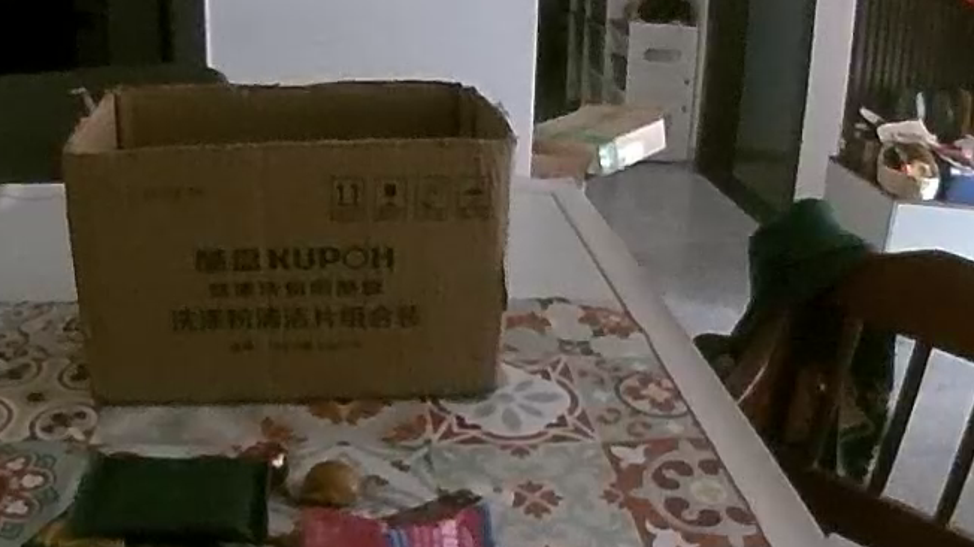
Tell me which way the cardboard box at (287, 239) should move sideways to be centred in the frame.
right
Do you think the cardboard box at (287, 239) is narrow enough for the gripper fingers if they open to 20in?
yes
